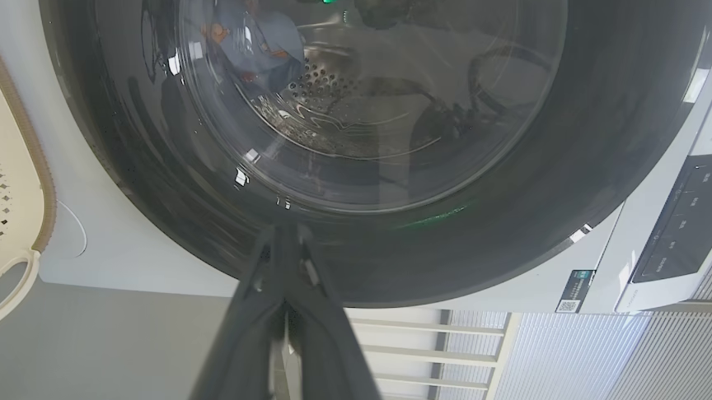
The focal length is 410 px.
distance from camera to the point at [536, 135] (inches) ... 12.6
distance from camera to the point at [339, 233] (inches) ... 14.4
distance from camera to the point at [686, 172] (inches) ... 13.8
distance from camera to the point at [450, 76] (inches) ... 12.9
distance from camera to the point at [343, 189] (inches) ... 14.5
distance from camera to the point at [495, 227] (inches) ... 13.8
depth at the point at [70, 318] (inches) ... 21.7
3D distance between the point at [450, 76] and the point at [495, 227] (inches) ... 5.0
